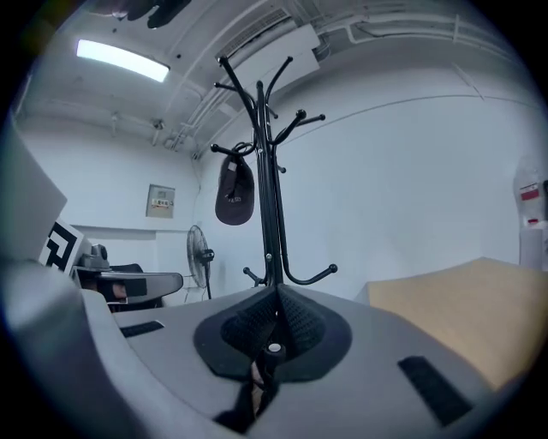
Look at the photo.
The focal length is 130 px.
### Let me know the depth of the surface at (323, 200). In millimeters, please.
1085 mm

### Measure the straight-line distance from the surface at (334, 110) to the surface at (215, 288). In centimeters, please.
290.5 cm

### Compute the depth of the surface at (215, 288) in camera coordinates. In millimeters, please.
1882 mm

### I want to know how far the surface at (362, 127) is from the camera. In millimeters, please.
897 mm

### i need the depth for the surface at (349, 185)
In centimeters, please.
96.7 cm

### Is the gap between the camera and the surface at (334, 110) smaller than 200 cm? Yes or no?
Yes

